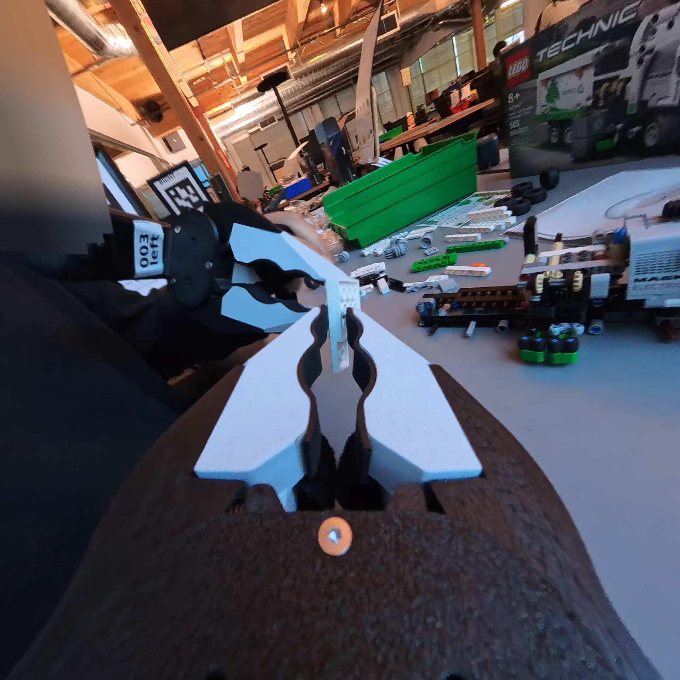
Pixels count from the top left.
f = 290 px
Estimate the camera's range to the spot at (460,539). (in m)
0.049 m from the camera.
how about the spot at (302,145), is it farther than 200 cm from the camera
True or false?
true
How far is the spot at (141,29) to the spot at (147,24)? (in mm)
Best guess: 513 mm.
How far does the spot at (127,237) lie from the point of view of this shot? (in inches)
About 7.3 in.
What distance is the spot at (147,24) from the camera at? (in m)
Its depth is about 3.041 m.
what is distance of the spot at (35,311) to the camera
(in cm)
23.5 cm, roughly.
